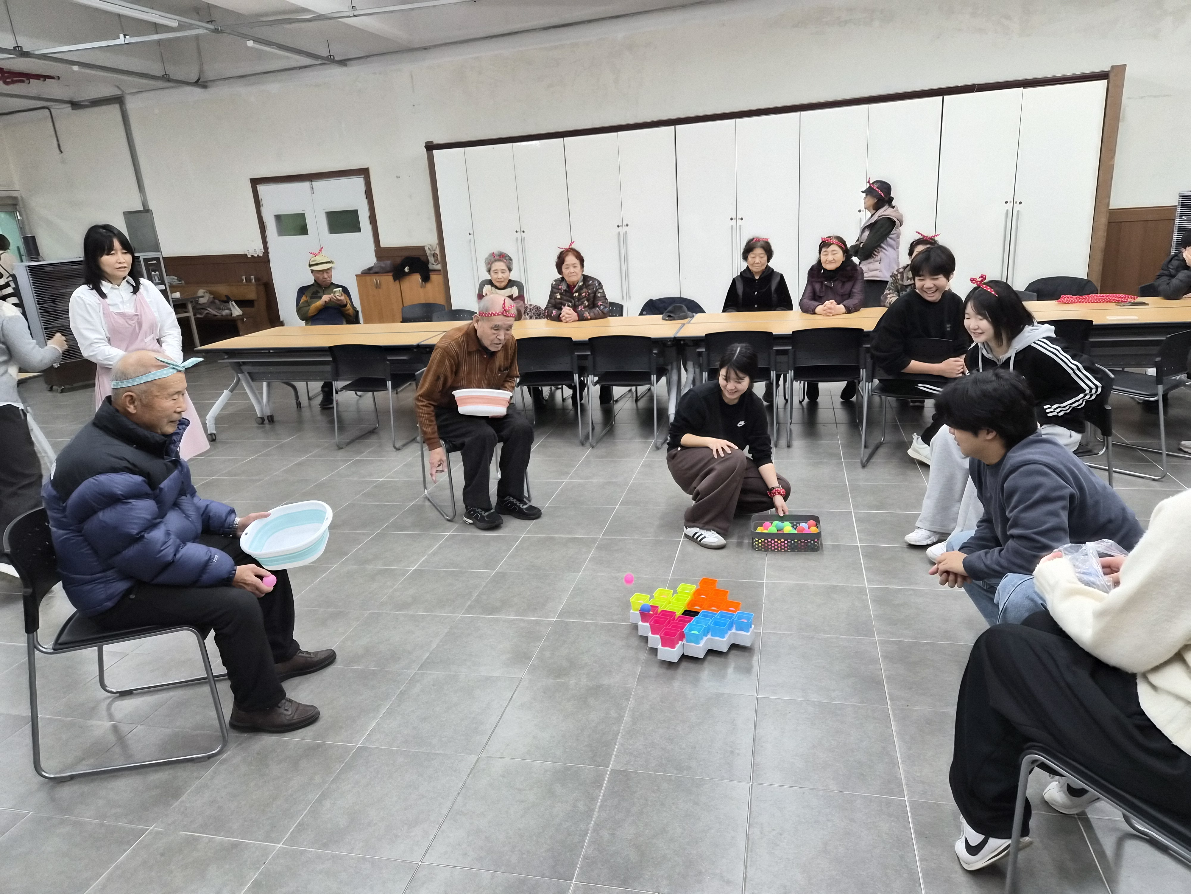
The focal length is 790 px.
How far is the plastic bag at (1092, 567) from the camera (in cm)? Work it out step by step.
Opposite edges: (1057, 550), (1126, 550)
Physical span ~ 13.9 cm
Span in pixels = 1126 - 1057 = 69 px
Depth = focal length * physical span / span in pixels = 790 * 13.9 / 69 = 159.1 cm
